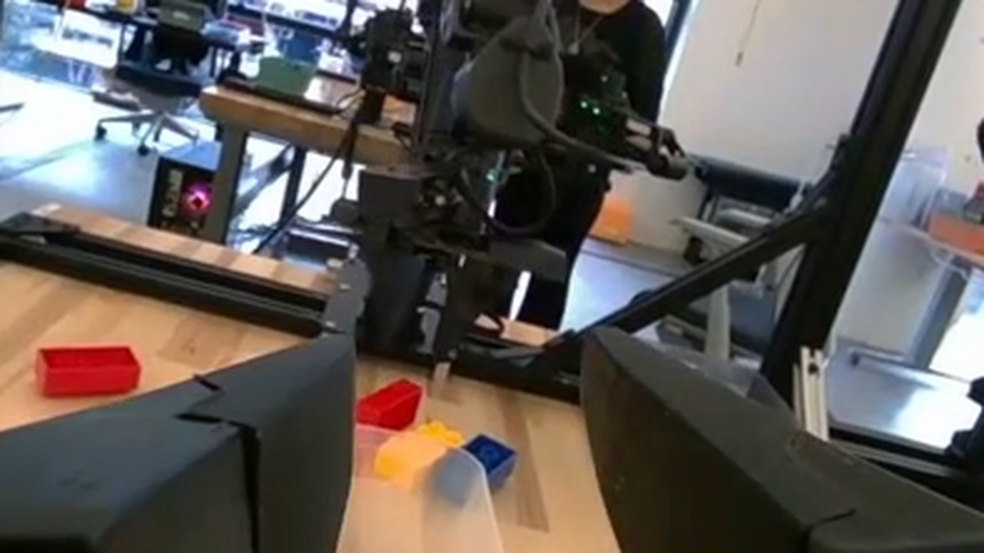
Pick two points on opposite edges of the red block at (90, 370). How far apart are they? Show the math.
Physical size ≈ 6.5 cm
Edge pixels: (38, 373), (137, 369)
Apparent size = sqrt((137 - 38)^2 + (373 - 369)^2) = 99 px
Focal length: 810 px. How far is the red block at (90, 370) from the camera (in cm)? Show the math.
Depth = focal length * physical size / apparent size = 810 * 6.5 / 99 = 53.2 cm
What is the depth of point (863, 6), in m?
4.118
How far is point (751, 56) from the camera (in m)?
4.201
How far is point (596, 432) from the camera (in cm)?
9.8
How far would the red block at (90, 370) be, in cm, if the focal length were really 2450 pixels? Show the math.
Depth = focal length * physical size / apparent size = 2450 * 6.5 / 99 = 160.9 cm
